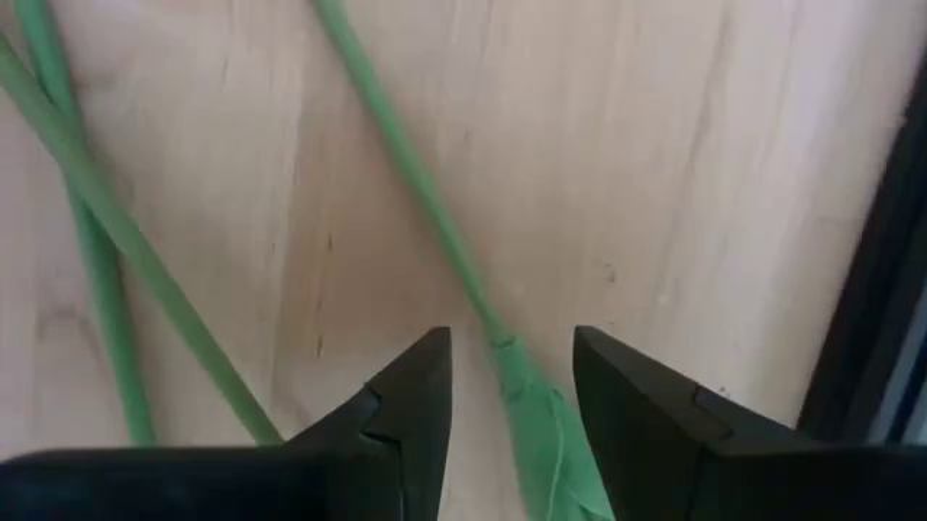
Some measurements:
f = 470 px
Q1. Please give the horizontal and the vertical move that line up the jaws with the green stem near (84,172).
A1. 0.087 m left, 0.040 m up

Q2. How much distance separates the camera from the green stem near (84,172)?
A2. 0.092 m

